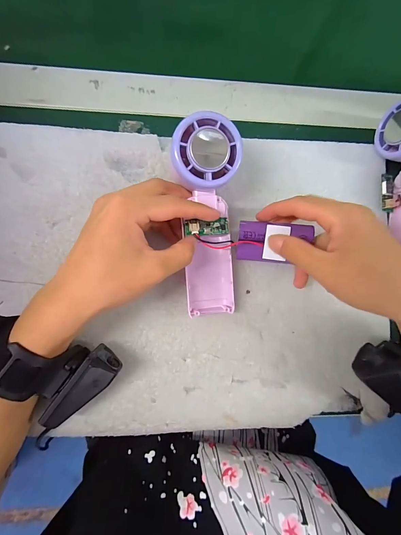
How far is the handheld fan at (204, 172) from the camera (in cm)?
23.1
